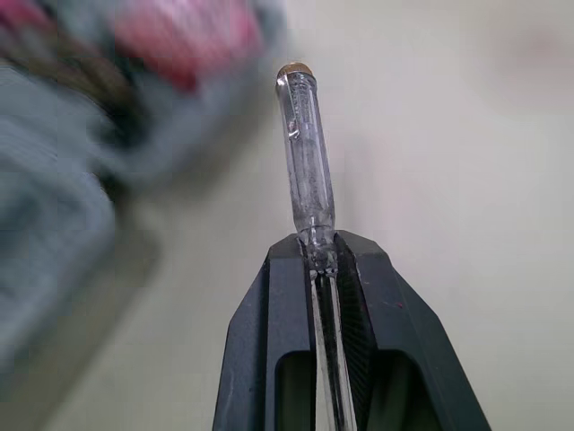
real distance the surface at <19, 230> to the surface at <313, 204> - 3.4 in
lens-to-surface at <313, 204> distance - 3.9 in
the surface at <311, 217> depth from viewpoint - 3.8 in
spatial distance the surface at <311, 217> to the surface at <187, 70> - 3.4 in
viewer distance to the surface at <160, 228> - 4.7 in
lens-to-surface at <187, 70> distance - 5.5 in
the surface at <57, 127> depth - 4.6 in
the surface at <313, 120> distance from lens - 4.2 in
